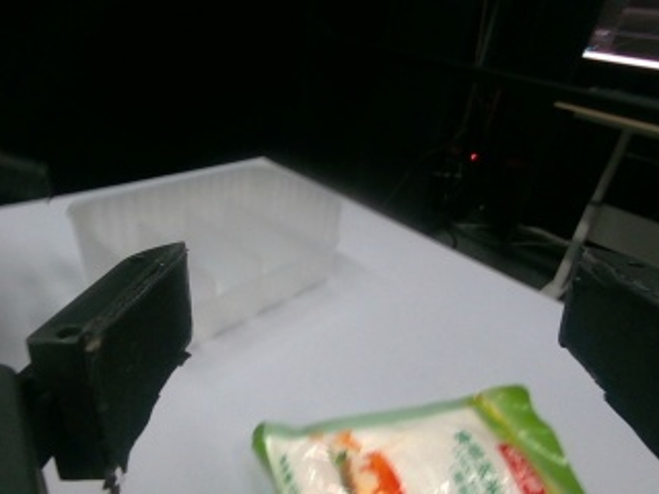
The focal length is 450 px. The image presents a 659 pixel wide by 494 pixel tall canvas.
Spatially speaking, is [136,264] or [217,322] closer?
[136,264]

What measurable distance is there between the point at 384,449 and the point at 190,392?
0.506 ft

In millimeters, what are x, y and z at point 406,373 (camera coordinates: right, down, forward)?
(68, 111, 393)

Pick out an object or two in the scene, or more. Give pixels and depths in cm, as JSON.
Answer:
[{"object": "bag", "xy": [421, 455], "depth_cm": 28.3}, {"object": "tray", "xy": [215, 231], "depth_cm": 43.6}]

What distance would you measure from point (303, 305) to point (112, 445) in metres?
0.392

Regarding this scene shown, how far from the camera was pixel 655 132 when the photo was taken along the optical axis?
1.046 meters

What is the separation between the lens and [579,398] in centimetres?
39.6

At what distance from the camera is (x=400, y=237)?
619 millimetres

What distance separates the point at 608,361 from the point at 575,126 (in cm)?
222.2

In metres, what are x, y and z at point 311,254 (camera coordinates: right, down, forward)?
(-0.017, 0.007, 0.443)

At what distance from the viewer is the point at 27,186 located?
11.79 inches

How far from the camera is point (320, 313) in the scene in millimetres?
450

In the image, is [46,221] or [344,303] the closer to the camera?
[344,303]

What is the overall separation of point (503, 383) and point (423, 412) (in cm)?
11.3

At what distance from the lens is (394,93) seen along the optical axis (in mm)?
1603

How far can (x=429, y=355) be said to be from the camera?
0.418 metres

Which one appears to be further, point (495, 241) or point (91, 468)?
point (495, 241)

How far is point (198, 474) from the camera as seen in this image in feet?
0.945
